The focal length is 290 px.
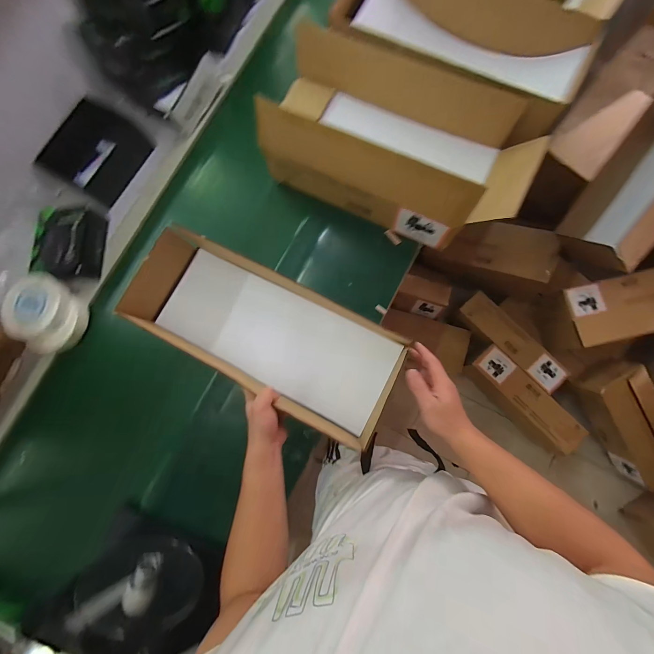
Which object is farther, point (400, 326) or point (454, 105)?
point (400, 326)

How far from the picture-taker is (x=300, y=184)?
71.6 centimetres

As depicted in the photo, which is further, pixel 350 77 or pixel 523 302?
pixel 523 302

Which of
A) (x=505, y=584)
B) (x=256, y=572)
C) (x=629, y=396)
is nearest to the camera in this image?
(x=505, y=584)

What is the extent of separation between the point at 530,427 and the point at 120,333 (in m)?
1.572

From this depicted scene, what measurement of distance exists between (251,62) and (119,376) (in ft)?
3.597

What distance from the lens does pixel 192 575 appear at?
57.5cm

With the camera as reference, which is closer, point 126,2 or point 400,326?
point 126,2

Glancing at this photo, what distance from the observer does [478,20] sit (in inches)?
23.36

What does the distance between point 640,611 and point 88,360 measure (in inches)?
44.37

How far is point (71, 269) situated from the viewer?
2.446ft

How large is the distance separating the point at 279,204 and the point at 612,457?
5.388 ft

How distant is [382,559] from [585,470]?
60.03 inches

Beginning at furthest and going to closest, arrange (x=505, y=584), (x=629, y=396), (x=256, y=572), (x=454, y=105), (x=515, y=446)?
(x=515, y=446) > (x=629, y=396) > (x=454, y=105) > (x=256, y=572) > (x=505, y=584)

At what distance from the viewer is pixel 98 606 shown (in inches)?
19.98

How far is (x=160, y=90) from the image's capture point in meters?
0.729

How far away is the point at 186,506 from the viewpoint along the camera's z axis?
658 millimetres

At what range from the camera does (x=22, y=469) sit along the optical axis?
85.4 centimetres

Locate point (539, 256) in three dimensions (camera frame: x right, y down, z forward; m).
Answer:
(0.815, -0.269, 1.109)

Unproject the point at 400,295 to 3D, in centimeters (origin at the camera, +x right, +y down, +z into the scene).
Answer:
(32.8, -14.0, 128.3)

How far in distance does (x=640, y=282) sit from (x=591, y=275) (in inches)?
6.25

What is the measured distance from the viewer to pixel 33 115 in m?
0.888

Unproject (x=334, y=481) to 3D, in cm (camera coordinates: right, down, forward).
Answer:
(1.4, 30.8, 57.4)
